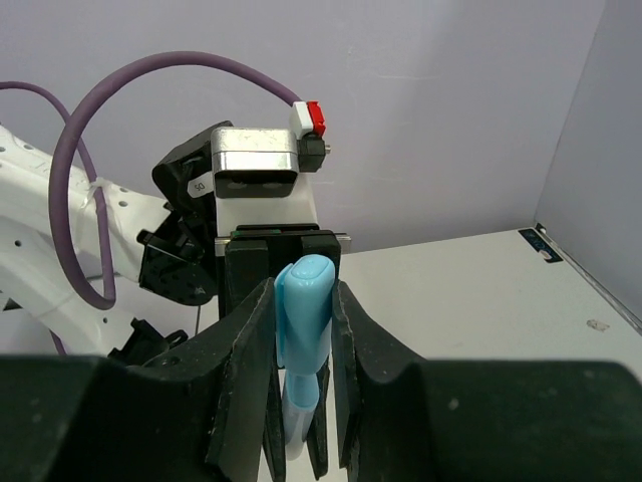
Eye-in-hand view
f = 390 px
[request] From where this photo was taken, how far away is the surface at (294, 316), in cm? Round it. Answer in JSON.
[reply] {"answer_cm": 13}
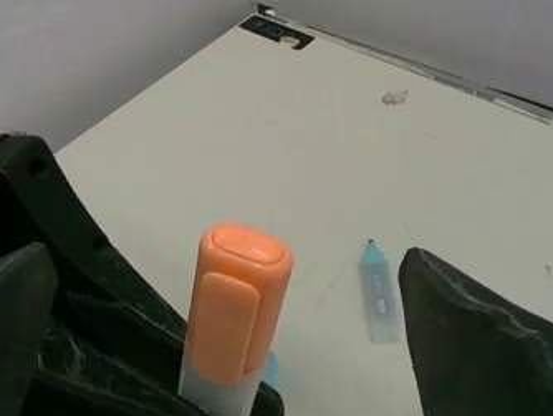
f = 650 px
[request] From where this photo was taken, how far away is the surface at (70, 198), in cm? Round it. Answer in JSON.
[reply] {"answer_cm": 20}
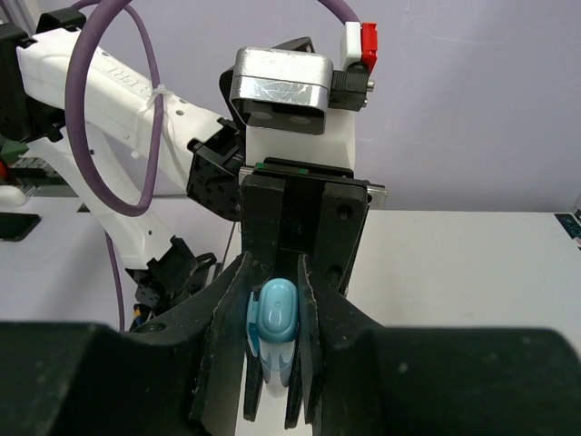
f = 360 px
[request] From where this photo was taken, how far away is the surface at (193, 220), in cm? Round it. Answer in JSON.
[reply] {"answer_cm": 76}
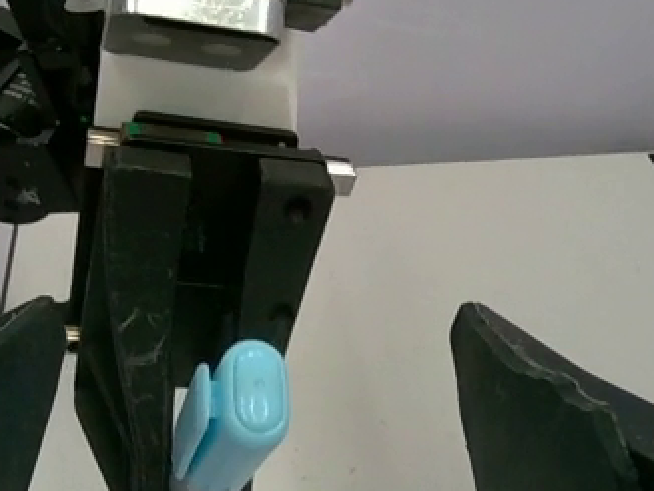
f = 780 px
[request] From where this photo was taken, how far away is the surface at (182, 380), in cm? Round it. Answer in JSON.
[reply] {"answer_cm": 26}
